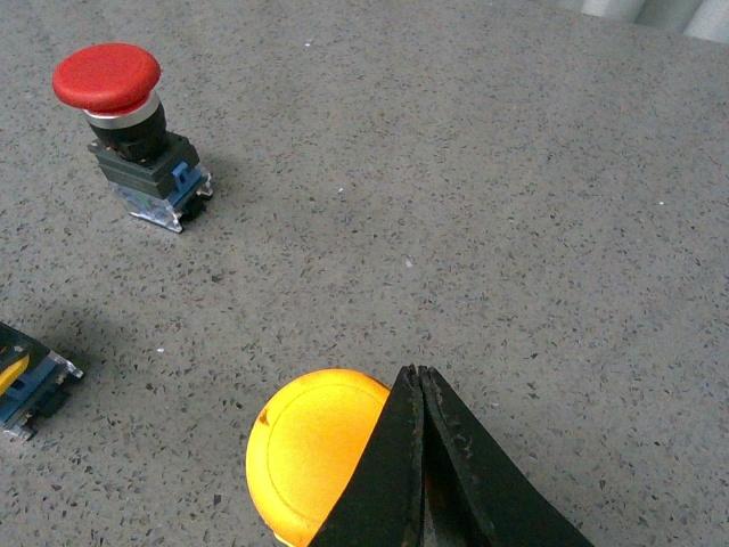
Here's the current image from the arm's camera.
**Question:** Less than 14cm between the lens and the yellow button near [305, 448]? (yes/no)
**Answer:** yes

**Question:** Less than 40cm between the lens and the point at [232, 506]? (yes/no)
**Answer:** yes

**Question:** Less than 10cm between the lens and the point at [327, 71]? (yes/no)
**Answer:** no

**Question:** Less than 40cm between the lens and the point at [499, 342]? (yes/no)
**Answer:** yes

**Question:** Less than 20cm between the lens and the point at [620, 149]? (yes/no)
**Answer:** no

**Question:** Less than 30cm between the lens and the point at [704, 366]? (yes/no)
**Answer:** yes

